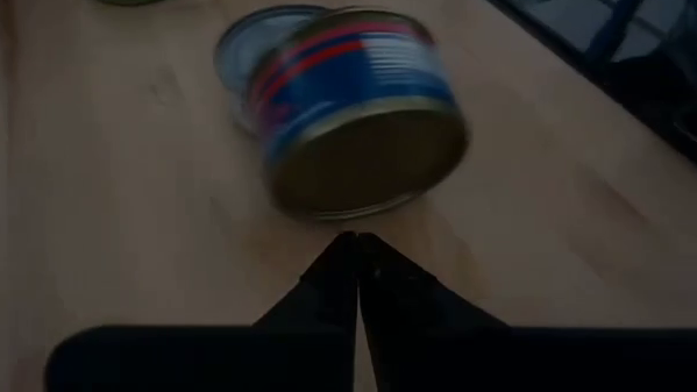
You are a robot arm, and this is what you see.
The fingertips would draw level with the flat silver-lidded tin seen at (237, 41) after a forward move of 11.8 centimetres.
With respect to the fingers, the flat silver-lidded tin seen at (237, 41) is located on the left.
